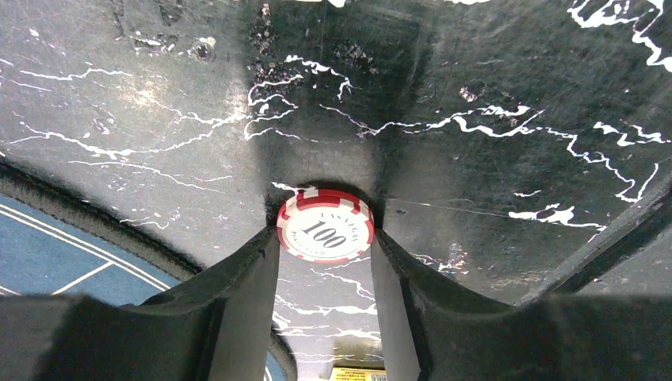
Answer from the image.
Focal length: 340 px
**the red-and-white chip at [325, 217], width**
About 3.8cm

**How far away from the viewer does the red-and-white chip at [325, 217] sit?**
About 13.2cm

